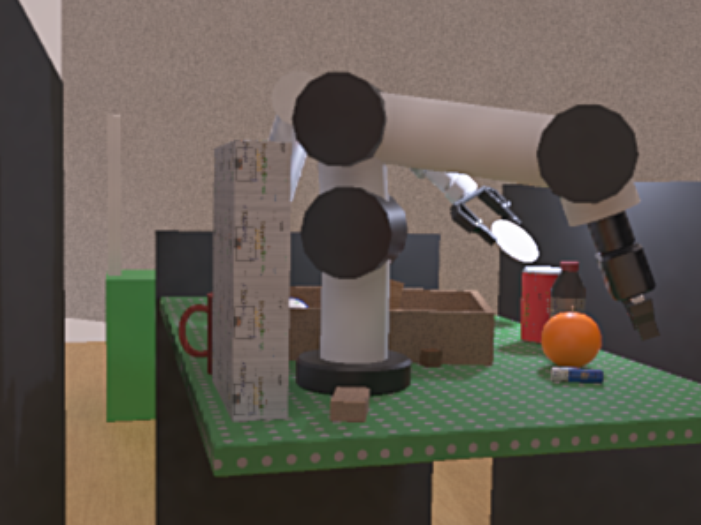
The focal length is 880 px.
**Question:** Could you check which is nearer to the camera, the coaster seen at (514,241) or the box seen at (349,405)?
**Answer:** box

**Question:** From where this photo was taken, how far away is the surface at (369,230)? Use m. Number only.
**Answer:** 1.02

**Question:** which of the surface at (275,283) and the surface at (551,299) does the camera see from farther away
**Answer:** surface at (551,299)

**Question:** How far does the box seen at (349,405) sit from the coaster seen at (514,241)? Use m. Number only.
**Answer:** 0.80

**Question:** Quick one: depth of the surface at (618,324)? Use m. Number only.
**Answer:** 1.65

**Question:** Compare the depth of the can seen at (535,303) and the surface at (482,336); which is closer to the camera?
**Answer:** surface at (482,336)

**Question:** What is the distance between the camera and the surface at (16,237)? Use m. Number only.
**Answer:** 1.05

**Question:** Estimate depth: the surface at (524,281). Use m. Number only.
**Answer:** 1.44

